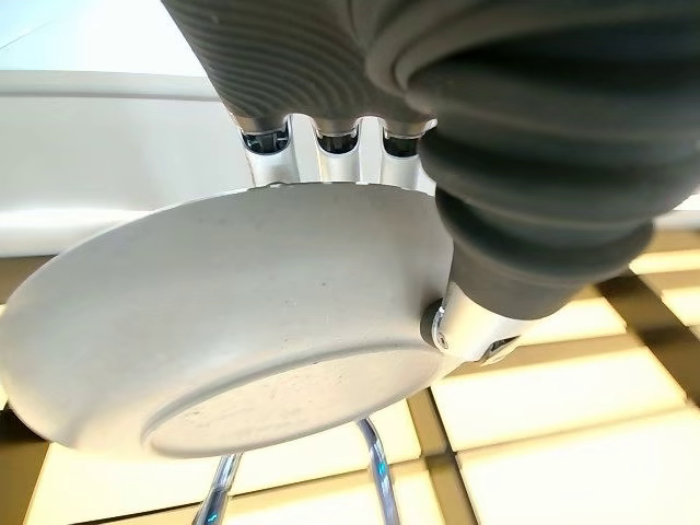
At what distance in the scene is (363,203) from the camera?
0.107 meters

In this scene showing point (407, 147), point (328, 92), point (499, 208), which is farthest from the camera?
point (407, 147)

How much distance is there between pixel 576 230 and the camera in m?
0.064

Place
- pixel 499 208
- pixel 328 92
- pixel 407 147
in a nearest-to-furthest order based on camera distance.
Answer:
1. pixel 499 208
2. pixel 328 92
3. pixel 407 147

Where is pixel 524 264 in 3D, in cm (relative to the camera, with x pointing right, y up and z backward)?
(3.4, 0.4, -6.9)

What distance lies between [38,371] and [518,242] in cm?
13.8

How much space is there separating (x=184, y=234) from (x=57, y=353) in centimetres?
5.2

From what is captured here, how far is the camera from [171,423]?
13.3cm

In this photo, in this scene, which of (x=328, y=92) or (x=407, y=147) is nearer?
(x=328, y=92)

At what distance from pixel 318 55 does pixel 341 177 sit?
0.097 m

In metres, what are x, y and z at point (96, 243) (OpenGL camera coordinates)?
(-0.074, 0.011, -0.098)

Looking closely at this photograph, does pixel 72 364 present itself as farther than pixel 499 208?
Yes

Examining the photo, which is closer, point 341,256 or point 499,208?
point 499,208

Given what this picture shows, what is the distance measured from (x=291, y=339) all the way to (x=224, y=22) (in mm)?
78

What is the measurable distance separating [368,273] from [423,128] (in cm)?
7.0

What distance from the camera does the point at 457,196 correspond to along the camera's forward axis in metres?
0.069

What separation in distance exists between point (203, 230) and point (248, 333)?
0.032 metres

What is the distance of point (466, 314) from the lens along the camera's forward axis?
97 millimetres

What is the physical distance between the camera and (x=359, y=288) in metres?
0.107

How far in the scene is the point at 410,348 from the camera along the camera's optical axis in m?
0.122

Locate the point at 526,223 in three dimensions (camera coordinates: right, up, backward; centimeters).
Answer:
(3.2, 1.1, -6.5)

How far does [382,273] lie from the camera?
109 mm

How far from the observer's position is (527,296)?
0.081 metres
